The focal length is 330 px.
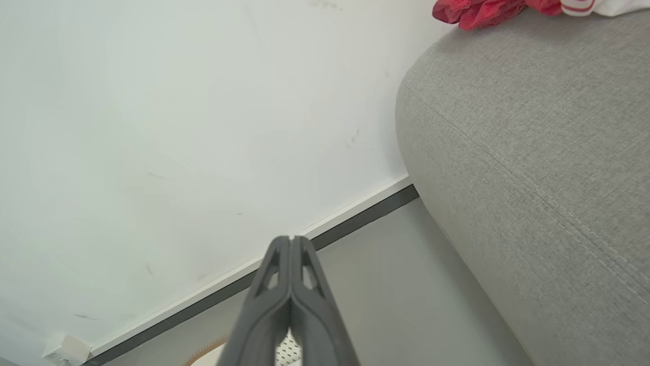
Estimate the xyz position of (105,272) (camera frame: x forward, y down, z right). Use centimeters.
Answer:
(72.1, 21.4, -53.4)

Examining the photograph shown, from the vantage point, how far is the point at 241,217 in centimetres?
70.8

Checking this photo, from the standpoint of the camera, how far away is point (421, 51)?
23.67 inches

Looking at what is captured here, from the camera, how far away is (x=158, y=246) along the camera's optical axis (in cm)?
70.9

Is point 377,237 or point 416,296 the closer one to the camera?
point 416,296

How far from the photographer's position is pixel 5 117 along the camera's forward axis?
0.521 meters

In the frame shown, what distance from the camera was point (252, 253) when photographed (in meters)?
0.766

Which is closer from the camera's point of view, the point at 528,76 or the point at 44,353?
the point at 528,76

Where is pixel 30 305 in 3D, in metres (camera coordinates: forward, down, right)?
(0.732, 0.313, -0.768)

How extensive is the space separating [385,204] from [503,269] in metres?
0.479

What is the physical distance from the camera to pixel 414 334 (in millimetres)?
529

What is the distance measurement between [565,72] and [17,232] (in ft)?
3.090

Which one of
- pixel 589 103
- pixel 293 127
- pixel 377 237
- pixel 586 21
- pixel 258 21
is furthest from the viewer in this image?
pixel 377 237

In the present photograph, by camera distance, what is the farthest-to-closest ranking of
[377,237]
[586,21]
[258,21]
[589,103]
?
1. [377,237]
2. [258,21]
3. [586,21]
4. [589,103]

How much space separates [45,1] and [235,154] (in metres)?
0.363

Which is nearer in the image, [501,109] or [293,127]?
[501,109]

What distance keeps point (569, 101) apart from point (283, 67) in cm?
42.7

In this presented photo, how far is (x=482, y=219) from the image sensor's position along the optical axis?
0.943 feet

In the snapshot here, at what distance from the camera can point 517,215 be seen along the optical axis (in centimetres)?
24.7

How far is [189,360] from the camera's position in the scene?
1.705 ft

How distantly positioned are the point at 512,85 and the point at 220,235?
0.615 meters

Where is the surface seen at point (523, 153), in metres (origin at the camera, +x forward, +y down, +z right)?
(0.257, -0.021, 0.145)

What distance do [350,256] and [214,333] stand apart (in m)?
0.393
